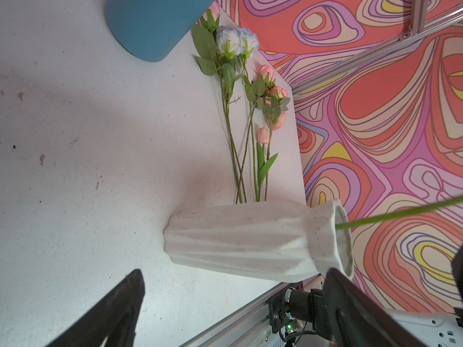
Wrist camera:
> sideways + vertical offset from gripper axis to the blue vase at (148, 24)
Left: 0.114 metres, then up: 0.134 metres.
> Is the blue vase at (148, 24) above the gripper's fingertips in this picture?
Yes.
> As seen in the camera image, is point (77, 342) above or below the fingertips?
Below.
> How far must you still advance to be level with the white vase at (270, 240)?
0.072 metres.
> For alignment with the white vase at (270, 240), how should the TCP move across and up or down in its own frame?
Right: 0.034 metres, then down: 0.049 metres.
